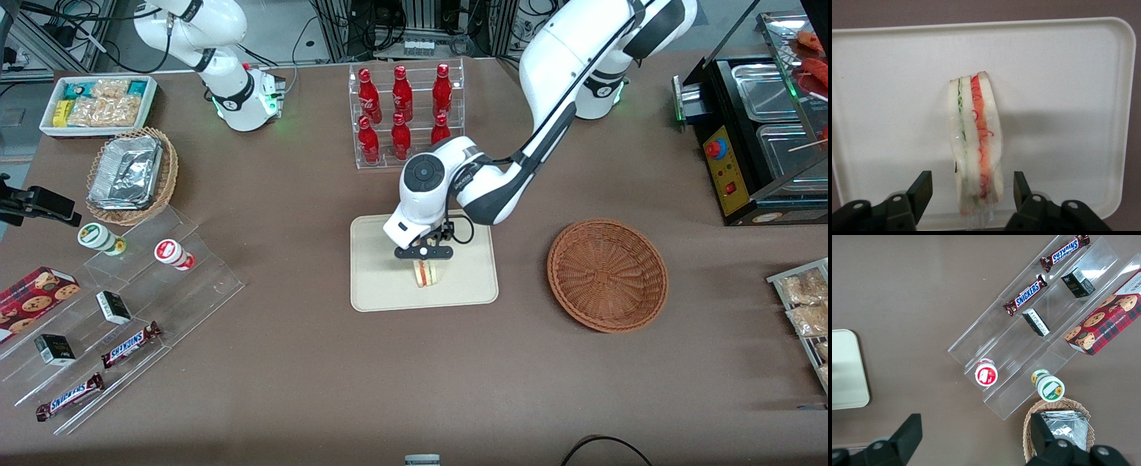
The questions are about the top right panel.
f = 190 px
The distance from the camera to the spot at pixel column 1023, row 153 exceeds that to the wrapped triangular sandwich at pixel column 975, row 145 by 0.074 m.
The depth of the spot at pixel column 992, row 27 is 0.220 m.
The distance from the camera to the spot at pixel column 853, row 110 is 0.232 m.
